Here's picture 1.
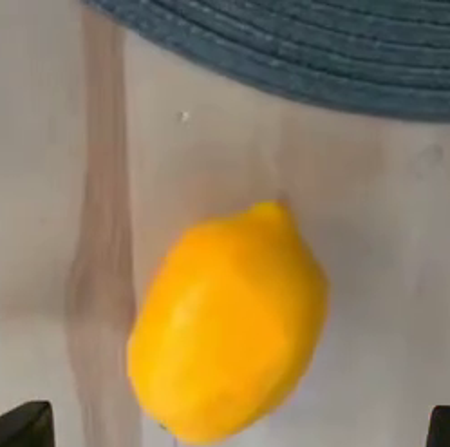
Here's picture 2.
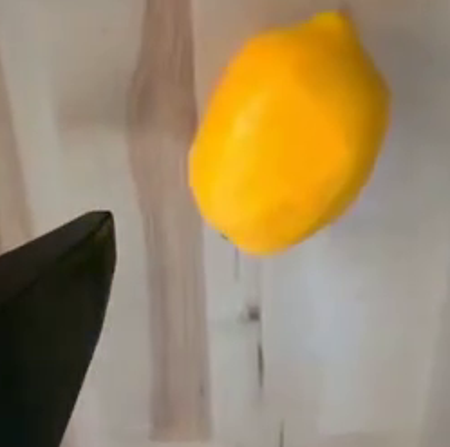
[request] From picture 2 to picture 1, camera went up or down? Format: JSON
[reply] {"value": "up"}
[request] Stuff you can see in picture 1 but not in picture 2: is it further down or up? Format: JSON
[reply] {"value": "up"}
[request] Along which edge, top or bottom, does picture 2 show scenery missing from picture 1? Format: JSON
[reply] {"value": "bottom"}
